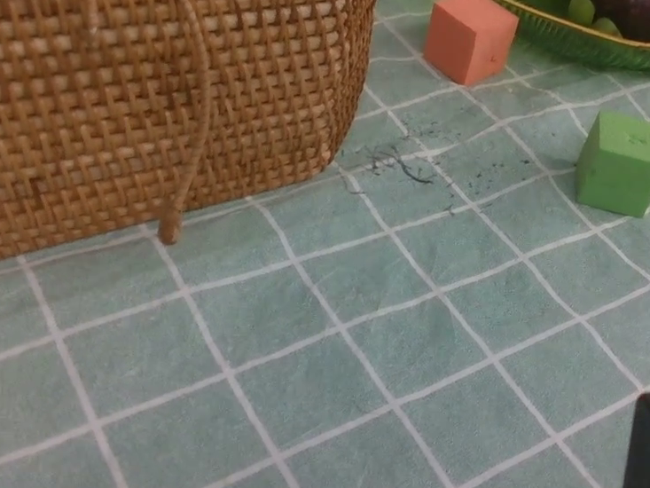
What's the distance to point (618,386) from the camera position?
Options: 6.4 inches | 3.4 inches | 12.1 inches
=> 12.1 inches
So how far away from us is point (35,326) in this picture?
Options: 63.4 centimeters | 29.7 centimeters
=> 29.7 centimeters
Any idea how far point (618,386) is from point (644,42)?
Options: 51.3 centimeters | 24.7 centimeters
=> 24.7 centimeters
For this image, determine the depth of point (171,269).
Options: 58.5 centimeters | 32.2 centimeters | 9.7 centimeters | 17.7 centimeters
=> 32.2 centimeters
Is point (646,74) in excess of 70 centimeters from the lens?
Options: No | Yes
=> No
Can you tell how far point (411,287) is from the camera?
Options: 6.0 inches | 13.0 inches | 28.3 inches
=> 13.0 inches
